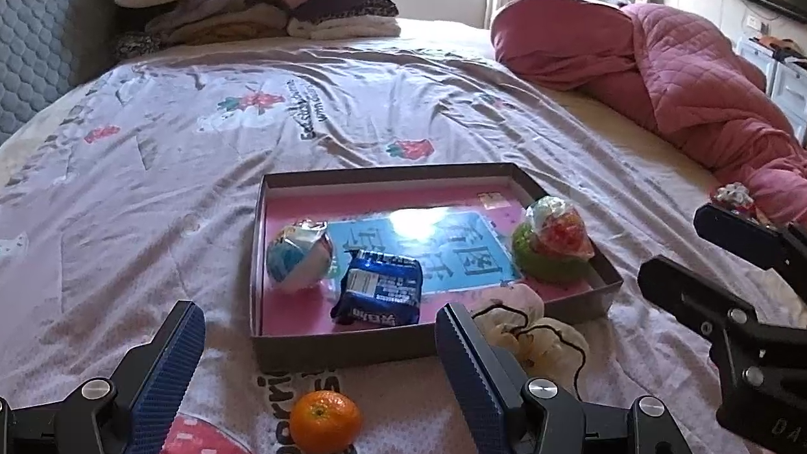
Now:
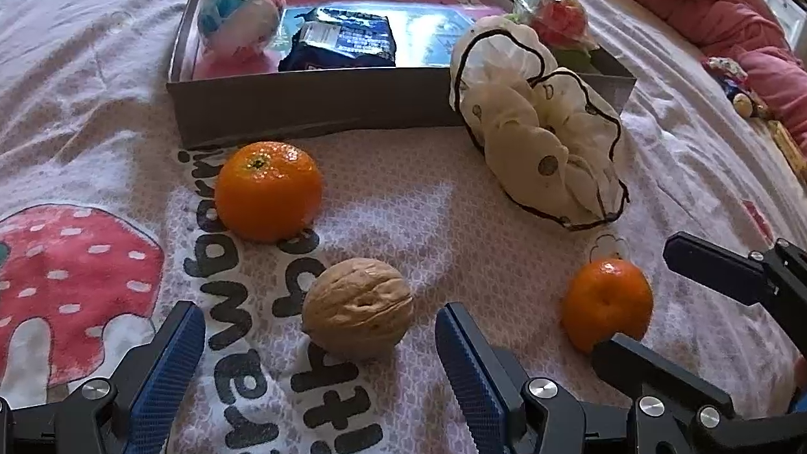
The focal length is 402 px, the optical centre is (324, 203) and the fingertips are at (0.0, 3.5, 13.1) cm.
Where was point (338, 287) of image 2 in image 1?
out of view
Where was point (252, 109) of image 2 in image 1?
[311, 350]
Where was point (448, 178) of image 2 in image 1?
[448, 405]
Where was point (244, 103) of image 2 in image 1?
[306, 350]
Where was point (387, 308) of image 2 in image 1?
out of view
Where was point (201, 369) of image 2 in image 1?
out of view
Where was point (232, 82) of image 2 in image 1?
[297, 338]
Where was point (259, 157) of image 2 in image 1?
[320, 407]
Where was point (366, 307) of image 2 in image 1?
out of view
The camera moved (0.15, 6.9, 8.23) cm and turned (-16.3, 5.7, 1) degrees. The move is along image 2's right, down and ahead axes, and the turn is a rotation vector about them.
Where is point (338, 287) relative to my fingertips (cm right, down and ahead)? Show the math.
In image 1: out of view, so can't triangulate
Estimated depth: about 11.7 cm
Right of the camera = (x - centre x) * depth / focal length = (338 - 324) * 11.7 / 402 = 0.4 cm
Down from the camera = (y - centre y) * depth / focal length = (287 - 203) * 11.7 / 402 = 2.4 cm
From the fingertips = (right, down, depth) - fingertips = (0.4, 2.4, 11.7) - (0.0, 3.5, 13.1) = (0.4, -1.1, -1.4) cm
Would the fingertips close on that exact spot? maybe
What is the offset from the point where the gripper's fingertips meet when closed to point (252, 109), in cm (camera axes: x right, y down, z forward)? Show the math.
In image 1: (311, 350)
Lens distortion: too large to triangulate
Estimated depth: about 18.3 cm
Right of the camera: about -3.4 cm
Down from the camera: about -4.4 cm
From the fingertips = (right, down, depth) - fingertips = (-3.4, -4.4, 18.3) - (0.0, 3.5, 13.1) = (-3.4, -7.9, 5.2) cm
Would the fingertips close on that exact spot? no
